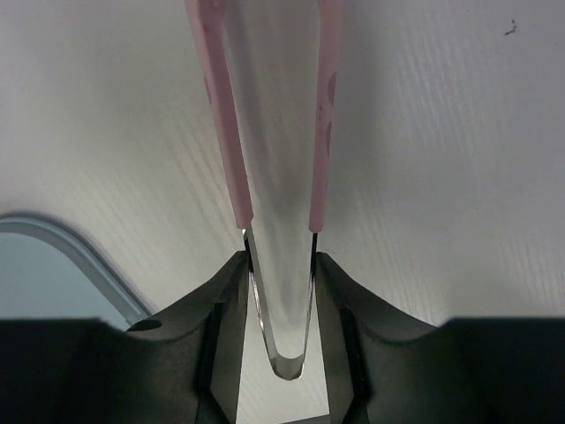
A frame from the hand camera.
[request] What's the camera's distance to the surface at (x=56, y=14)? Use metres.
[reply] ~0.135 metres
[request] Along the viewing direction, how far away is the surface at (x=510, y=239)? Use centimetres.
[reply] ~16.3 centimetres
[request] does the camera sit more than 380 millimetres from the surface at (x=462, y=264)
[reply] no
